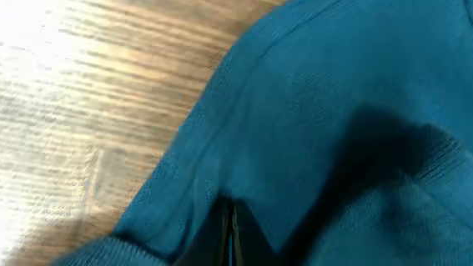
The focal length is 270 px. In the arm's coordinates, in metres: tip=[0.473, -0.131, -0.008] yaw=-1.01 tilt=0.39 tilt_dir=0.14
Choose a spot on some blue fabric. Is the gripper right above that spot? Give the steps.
Blue fabric: at (364, 65)
Going straight down, the gripper lands at: (227, 206)
Error right in the image ≈ 0.053 m
Error up in the image ≈ 0.052 m
Image right, in the arm's axes = (cos(yaw), sin(yaw)) = (cos(-1.01), sin(-1.01)) = (0.532, -0.847)
Image up, in the arm's axes = (-sin(yaw), cos(yaw)) = (0.847, 0.532)
Move = error right × image right + error up × image up = 0.053 × (0.532, -0.847) + 0.052 × (0.847, 0.532) = (0.072, -0.017) m
Target = tip + move = (0.473, -0.131) + (0.072, -0.017) = (0.545, -0.148) m
Length of the move = √(0.072² + (-0.017)²) = 0.074 m
Lined up (within 0.02 m)? 0.074 ≥ 0.02, so no
